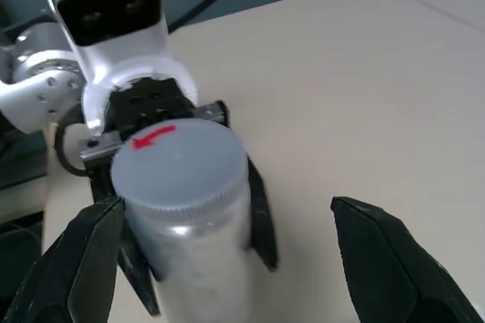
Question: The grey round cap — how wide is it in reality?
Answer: 5.0 centimetres

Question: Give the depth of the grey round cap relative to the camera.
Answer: 12.8 centimetres

